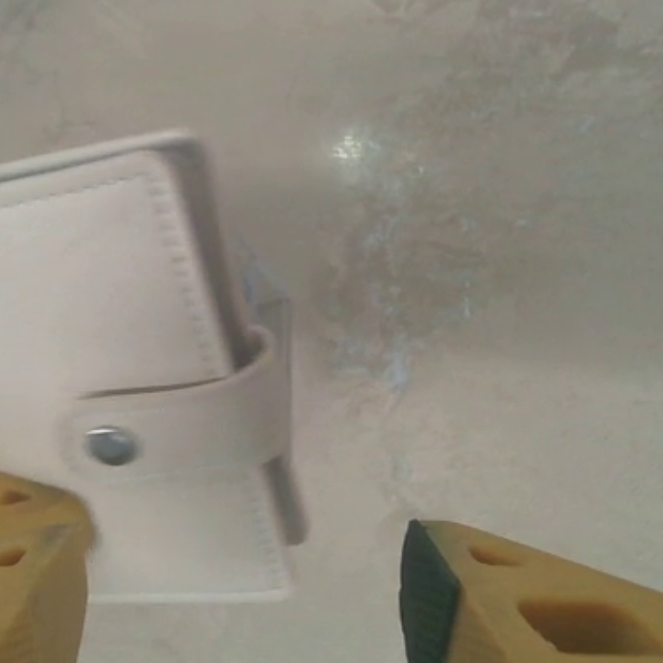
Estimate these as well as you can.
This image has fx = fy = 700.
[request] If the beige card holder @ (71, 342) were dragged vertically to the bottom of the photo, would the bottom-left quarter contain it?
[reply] Yes
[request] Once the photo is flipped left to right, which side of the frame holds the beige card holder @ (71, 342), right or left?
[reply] Right
